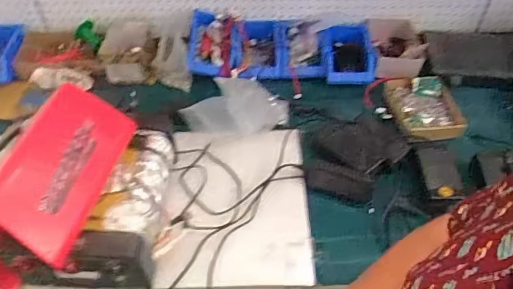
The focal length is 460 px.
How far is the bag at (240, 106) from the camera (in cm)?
110.4
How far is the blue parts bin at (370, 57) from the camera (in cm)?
123.7
